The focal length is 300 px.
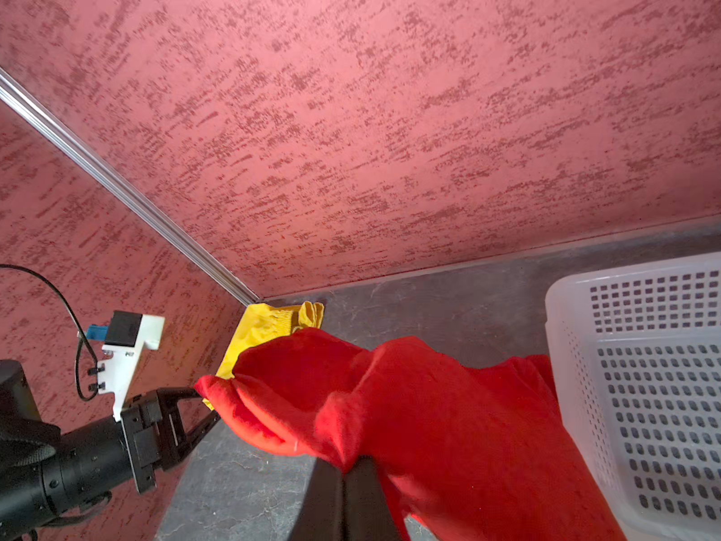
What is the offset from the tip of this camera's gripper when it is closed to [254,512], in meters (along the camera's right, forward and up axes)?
(-0.189, 0.457, -0.367)

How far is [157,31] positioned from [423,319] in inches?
25.17

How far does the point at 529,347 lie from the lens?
0.50 m

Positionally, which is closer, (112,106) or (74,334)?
(112,106)

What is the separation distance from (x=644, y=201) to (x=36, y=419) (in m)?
0.78

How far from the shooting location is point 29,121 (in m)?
0.57

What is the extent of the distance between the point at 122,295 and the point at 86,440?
569 millimetres

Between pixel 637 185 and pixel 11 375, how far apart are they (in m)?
0.75

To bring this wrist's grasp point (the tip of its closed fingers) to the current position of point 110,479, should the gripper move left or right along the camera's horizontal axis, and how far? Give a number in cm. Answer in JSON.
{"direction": "left", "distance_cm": 20.5}

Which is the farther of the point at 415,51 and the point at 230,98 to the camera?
the point at 230,98

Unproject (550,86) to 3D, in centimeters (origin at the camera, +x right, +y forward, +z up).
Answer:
(24.3, 40.5, 22.2)

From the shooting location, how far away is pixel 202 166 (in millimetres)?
616

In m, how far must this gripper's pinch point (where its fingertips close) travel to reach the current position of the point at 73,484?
0.28

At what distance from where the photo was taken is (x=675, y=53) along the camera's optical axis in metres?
0.36

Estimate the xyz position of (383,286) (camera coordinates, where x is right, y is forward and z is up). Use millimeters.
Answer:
(52, 733, -36)

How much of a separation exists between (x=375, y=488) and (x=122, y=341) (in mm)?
308

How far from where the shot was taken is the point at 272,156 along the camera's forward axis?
0.56m

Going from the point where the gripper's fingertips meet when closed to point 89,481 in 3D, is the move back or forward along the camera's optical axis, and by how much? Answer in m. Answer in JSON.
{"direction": "forward", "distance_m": 0.141}

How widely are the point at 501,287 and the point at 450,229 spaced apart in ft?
0.45

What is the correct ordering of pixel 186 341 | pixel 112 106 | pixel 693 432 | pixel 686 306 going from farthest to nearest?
pixel 186 341 → pixel 112 106 → pixel 686 306 → pixel 693 432

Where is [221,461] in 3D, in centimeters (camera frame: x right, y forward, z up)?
(-30.9, 65.8, -39.5)

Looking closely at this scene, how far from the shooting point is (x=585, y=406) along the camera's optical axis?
359mm

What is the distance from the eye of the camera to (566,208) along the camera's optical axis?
0.54m

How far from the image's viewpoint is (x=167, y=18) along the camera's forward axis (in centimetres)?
41.4

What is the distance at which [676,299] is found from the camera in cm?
38.9

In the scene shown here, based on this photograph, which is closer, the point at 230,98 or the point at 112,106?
the point at 230,98

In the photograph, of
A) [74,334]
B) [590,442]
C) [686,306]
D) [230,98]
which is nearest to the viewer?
[590,442]
